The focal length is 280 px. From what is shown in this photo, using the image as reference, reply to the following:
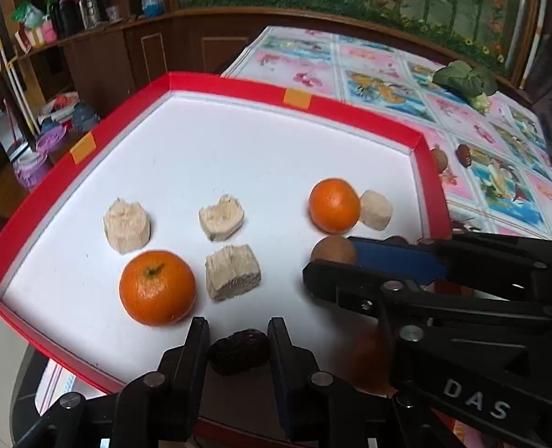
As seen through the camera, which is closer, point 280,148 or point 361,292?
point 361,292

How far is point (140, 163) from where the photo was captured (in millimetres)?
194

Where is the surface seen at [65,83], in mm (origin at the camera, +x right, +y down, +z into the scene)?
(-1398, -1039, 1395)

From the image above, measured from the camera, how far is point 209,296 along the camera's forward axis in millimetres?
135

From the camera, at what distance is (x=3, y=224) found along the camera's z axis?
1.571 ft

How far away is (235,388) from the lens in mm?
111

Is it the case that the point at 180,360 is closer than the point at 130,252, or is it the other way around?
the point at 180,360

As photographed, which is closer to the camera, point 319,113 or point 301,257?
point 301,257

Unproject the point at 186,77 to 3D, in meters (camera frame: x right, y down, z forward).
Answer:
(-0.085, -0.153, 0.254)

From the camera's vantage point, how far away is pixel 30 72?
110.7 cm

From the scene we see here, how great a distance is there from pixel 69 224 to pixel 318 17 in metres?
1.308

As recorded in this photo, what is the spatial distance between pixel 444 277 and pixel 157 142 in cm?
22.1

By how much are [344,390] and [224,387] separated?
0.065m

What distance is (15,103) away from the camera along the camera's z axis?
610 millimetres

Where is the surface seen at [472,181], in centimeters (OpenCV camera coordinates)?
(21.7, -5.2, 25.6)

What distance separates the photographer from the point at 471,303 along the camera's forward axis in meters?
0.072

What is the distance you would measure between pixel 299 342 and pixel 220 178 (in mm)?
121

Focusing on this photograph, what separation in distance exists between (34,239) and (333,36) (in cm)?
65.6

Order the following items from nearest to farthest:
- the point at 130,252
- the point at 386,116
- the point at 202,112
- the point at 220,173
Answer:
the point at 130,252, the point at 220,173, the point at 202,112, the point at 386,116

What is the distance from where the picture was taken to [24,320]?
0.351 feet

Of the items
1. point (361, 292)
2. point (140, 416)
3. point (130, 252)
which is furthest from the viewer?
point (130, 252)

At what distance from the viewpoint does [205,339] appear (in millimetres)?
105

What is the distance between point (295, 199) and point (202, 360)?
0.408 ft
